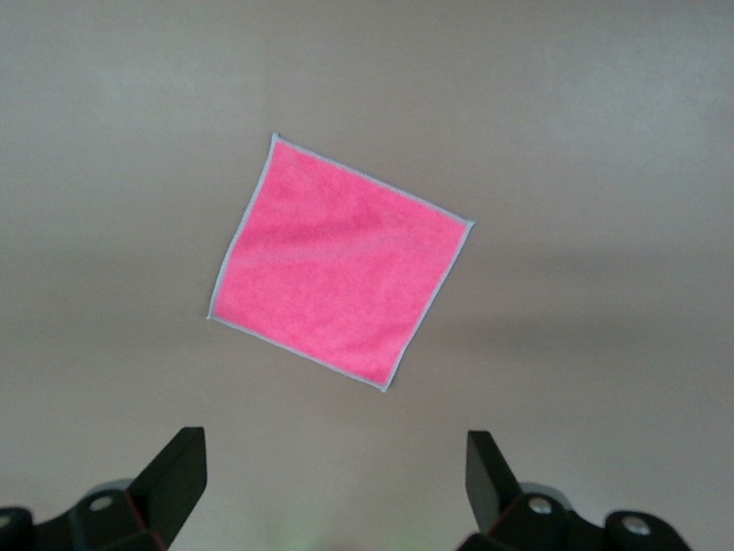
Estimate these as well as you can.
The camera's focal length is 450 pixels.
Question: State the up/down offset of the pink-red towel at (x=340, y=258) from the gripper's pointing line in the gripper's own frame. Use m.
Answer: Up by 0.040 m

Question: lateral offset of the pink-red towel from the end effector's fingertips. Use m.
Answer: Left by 0.020 m

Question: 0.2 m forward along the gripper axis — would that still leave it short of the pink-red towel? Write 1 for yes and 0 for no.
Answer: 1

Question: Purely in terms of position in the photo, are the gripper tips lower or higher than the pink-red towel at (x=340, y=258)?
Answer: Lower

